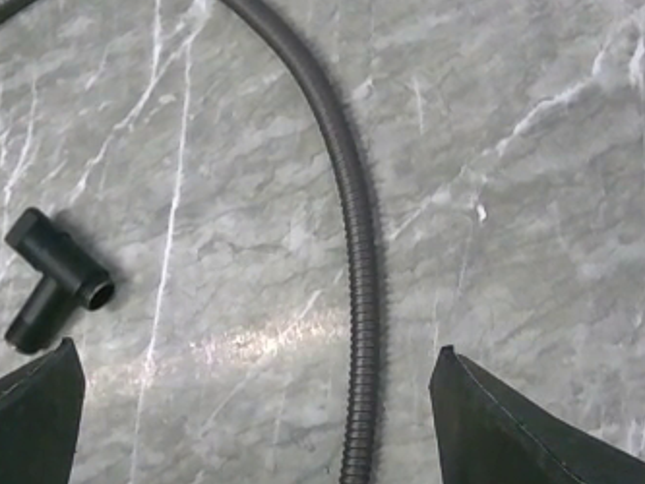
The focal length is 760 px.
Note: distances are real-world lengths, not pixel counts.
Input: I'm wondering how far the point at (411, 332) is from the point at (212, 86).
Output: approximately 16.5 cm
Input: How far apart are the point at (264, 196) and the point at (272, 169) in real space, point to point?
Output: approximately 1.4 cm
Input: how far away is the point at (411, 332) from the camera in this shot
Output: approximately 35.1 cm
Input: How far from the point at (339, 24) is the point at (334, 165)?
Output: approximately 7.3 cm
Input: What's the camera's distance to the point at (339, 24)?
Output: approximately 38.4 cm
